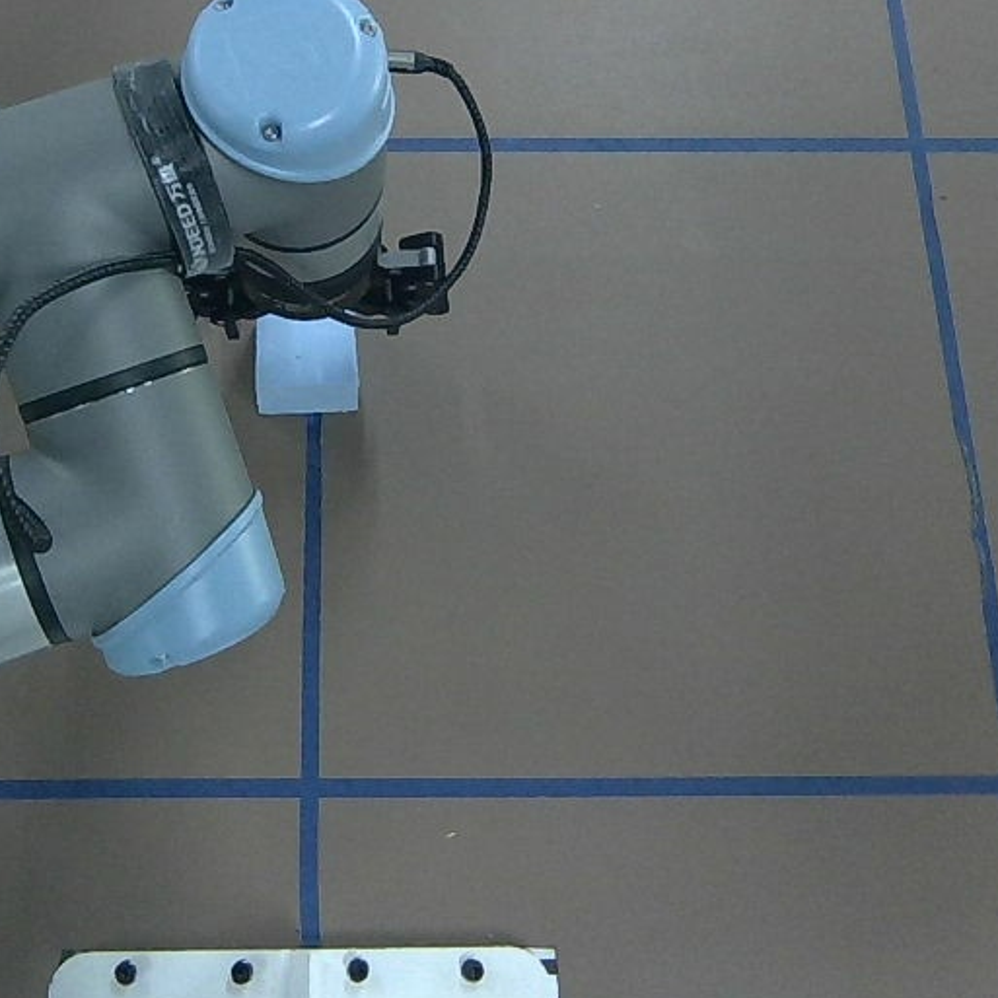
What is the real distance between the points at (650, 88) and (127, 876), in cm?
58.6
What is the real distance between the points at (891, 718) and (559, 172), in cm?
38.5
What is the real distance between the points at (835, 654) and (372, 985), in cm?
32.0
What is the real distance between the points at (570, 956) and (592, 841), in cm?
6.0
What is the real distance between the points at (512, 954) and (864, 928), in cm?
19.3
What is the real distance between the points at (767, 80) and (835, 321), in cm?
17.8
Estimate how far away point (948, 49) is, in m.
0.930
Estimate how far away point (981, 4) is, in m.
0.940
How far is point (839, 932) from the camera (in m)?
0.737
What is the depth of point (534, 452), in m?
0.824
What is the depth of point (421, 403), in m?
0.834
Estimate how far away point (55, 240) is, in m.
0.495
